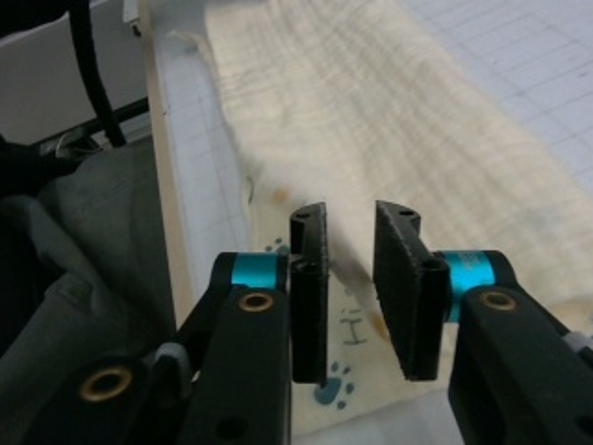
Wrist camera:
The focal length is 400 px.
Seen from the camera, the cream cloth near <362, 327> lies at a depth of 155 mm.
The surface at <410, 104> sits 219 mm from the camera.
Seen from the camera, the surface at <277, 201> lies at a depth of 203 mm.
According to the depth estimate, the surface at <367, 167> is 204 mm from the camera.
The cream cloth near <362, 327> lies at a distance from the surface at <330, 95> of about 150 mm.
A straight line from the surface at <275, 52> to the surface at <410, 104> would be 123 mm long.
